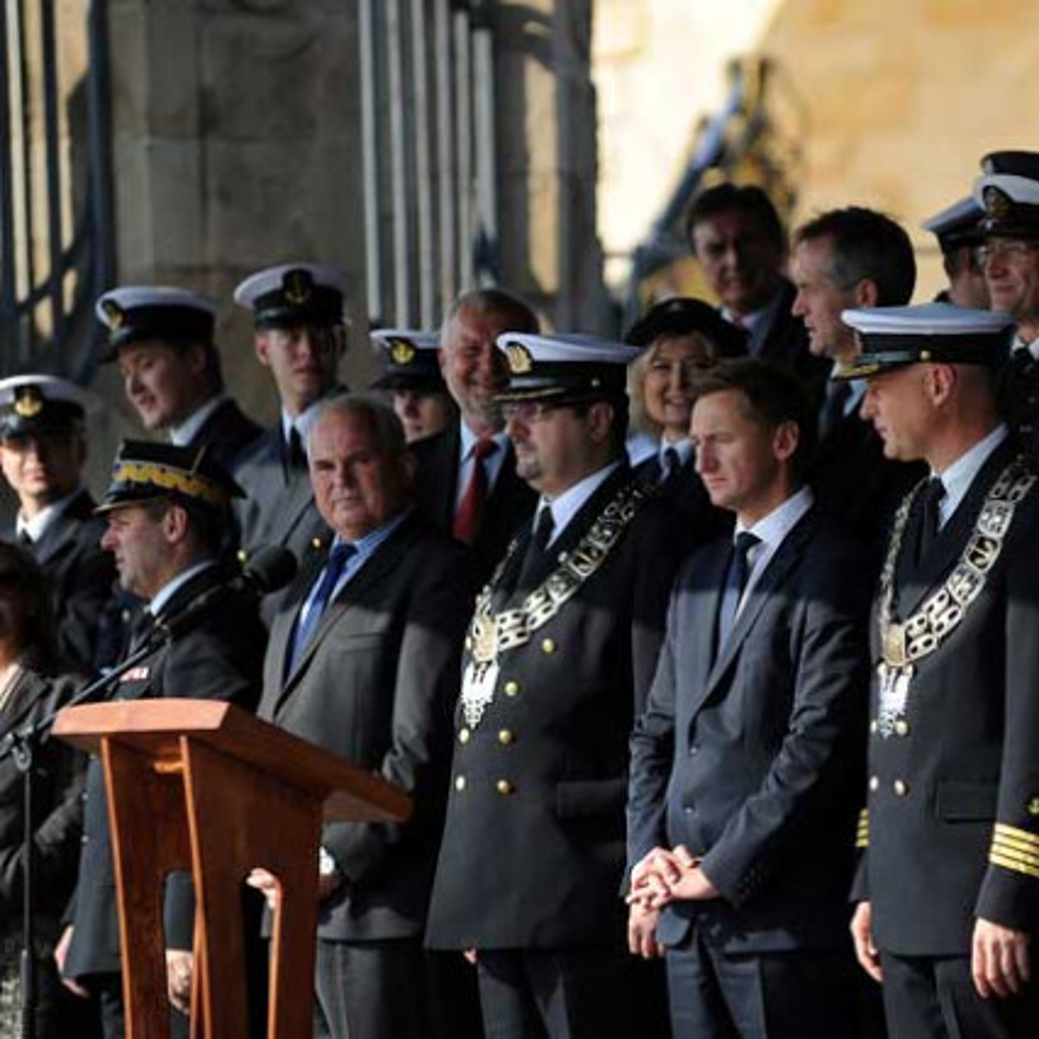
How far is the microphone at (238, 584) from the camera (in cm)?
1565.6
